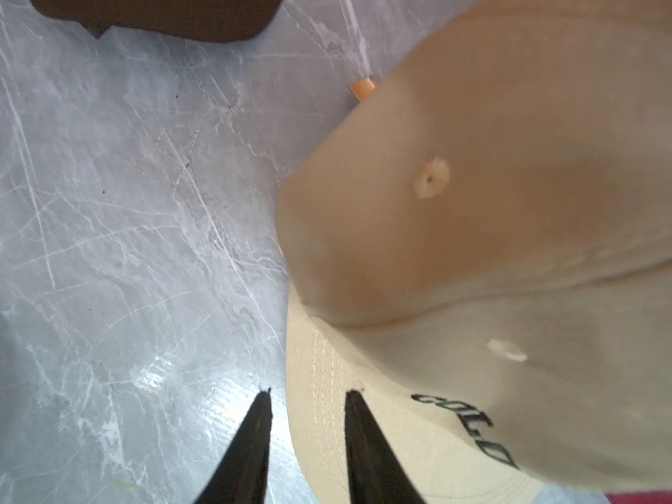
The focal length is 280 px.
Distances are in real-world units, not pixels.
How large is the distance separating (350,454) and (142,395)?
0.15 metres

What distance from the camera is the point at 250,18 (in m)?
0.15

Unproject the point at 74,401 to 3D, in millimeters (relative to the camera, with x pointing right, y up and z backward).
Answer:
(-160, -86, -159)

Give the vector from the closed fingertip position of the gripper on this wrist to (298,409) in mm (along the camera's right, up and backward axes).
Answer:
(-14, -39, -71)

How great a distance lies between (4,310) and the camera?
0.15m

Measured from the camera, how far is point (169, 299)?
16.5 centimetres

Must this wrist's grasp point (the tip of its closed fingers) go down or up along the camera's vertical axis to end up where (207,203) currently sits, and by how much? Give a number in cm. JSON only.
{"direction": "up", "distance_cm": 7.6}

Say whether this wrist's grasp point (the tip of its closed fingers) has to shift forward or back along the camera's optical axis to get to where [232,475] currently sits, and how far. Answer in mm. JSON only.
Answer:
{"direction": "back", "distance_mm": 36}

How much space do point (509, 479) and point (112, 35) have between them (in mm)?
340

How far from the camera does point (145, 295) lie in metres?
0.16

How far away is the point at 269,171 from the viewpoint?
170 mm

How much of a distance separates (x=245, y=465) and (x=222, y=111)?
0.551 ft

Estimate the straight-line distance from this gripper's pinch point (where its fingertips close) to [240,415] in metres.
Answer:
0.11

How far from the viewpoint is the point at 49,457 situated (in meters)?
0.16

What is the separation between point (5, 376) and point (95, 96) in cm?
16.7

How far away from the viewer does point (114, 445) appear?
164 millimetres

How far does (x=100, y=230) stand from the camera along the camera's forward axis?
0.16 metres

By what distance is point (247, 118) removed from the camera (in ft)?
0.55

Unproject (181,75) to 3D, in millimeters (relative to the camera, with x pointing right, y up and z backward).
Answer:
(-93, 99, -159)

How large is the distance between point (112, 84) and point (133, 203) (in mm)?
67

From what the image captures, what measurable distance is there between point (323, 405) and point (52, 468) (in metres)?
0.17

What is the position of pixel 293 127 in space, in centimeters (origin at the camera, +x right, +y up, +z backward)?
(-2.7, 7.2, -17.1)

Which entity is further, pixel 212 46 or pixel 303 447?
pixel 303 447
